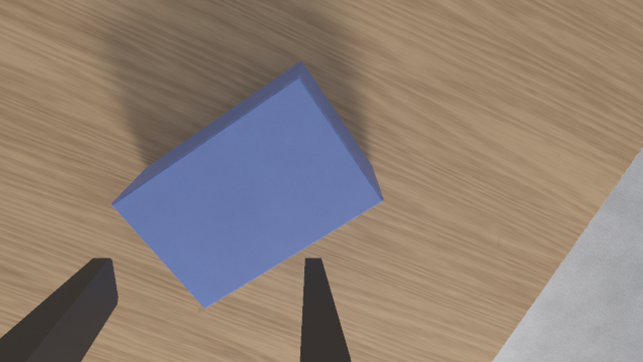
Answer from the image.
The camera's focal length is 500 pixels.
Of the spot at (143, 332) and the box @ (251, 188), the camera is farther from the spot at (143, 332).
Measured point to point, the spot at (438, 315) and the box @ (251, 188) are 0.138 m apart.
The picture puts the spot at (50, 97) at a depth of 0.228 m.
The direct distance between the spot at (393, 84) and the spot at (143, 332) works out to 0.188 m.
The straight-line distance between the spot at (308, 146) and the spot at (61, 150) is 0.127 m.
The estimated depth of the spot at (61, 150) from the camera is 0.236 m.
